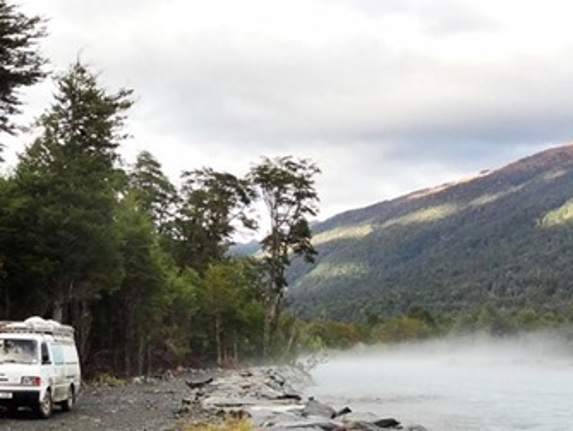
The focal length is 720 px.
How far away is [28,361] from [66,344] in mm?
2846

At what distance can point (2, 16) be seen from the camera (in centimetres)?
1756

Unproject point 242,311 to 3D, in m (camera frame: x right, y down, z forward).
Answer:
(-3.43, 7.51, 55.69)

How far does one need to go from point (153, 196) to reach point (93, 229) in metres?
25.4

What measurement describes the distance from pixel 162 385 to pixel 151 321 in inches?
481

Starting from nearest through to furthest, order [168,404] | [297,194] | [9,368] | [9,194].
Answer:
[9,368] < [168,404] < [9,194] < [297,194]

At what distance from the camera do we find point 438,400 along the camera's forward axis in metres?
30.9

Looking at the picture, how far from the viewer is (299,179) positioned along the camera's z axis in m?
54.4

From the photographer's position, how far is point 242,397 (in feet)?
70.0

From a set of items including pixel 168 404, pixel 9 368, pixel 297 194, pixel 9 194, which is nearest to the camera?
pixel 9 368

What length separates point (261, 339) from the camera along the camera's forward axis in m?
60.7

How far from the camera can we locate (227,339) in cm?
5748

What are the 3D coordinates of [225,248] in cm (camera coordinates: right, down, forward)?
(-511, 275, 5981)

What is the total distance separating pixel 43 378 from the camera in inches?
634

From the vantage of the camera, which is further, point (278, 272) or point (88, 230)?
point (278, 272)

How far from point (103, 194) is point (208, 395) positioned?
33.7 feet

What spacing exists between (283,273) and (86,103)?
28.0 m

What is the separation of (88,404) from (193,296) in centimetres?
2713

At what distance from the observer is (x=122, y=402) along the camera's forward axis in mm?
20640

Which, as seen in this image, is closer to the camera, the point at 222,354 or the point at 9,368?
the point at 9,368

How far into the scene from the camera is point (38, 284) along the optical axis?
27.8 metres

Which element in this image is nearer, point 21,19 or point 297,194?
point 21,19

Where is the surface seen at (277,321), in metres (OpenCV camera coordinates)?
(-0.86, 9.31, 62.57)
